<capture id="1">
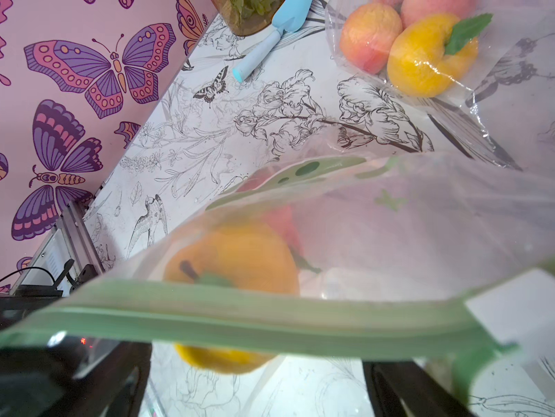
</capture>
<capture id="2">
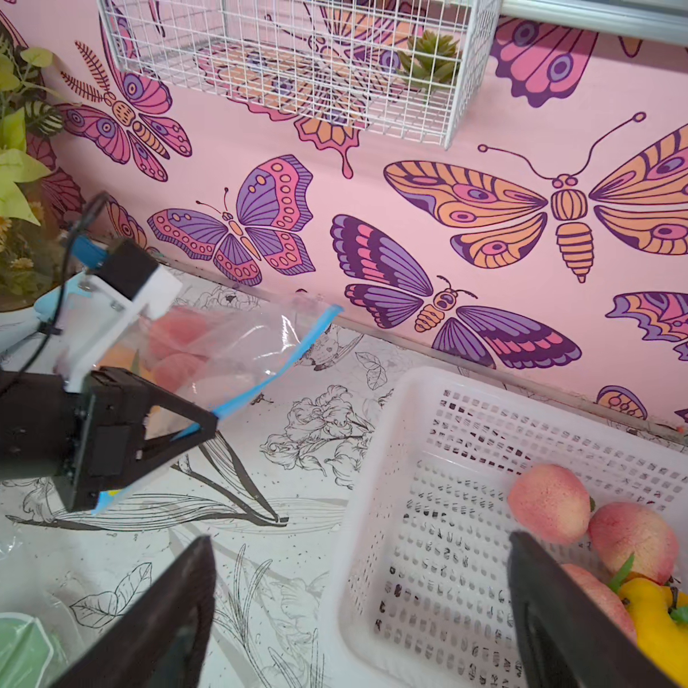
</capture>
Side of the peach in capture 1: right.
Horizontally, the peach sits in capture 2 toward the right.
